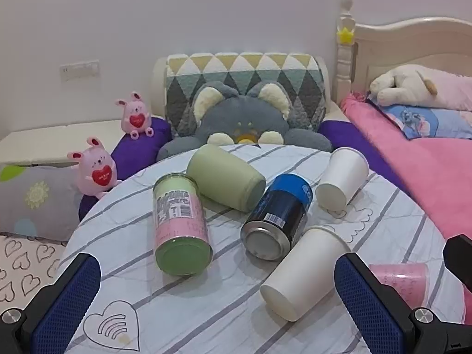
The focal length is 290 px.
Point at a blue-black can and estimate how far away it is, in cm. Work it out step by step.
Location: (280, 214)
Edges: (256, 204), (297, 228)
Size in pixels = √((297 − 256)² + (228 − 204)²) = 48 px
Physical size ≈ 5.6 cm
Depth = focal length × physical size / size in pixels = 290 × 5.6 / 48 = 33.8 cm
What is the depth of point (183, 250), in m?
0.287
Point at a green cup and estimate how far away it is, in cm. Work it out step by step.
Location: (224, 177)
Edges: (212, 201), (237, 157)
Size in pixels = √((237 − 212)² + (201 − 157)²) = 51 px
Physical size ≈ 7.2 cm
Depth = focal length × physical size / size in pixels = 290 × 7.2 / 51 = 40.9 cm
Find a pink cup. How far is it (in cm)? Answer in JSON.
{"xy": [404, 283], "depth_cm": 21.2}
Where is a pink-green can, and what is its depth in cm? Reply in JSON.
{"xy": [181, 223], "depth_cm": 29.8}
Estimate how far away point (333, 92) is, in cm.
120.1
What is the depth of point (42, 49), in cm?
116.1
